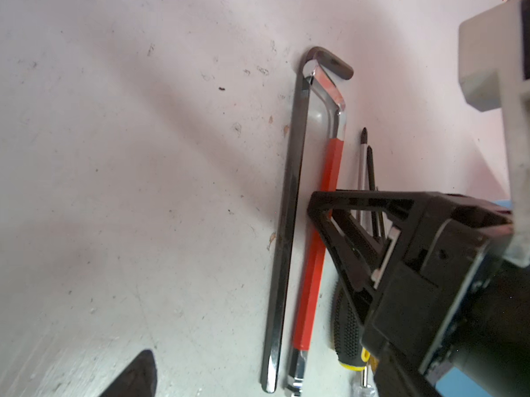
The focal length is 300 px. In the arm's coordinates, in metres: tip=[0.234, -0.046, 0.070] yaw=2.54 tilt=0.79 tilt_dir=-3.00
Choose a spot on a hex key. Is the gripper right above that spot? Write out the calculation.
Hex key: pixel (316, 54)
Where the gripper would land: (185, 313)
Error right in the image ~ 0.083 m
Error up in the image ~ 0.143 m
Image right, in the arm's axes = (cos(yaw), sin(yaw)) = (cos(2.54), sin(2.54)) = (-0.824, 0.566)
Image up, in the arm's axes = (-sin(yaw), cos(yaw)) = (-0.566, -0.824)
Move = error right * image right + error up * image up = 0.083 * (-0.824, 0.566) + 0.143 * (-0.566, -0.824) = (-0.149, -0.071) m
New position = tip + move = (0.234, -0.046) + (-0.149, -0.071) = (0.085, -0.117) m
Length of the move = sqrt((-0.149)**2 + (-0.071)**2) = 0.165 m
Lined up (within 0.02 m)? 0.165 >= 0.02, so no
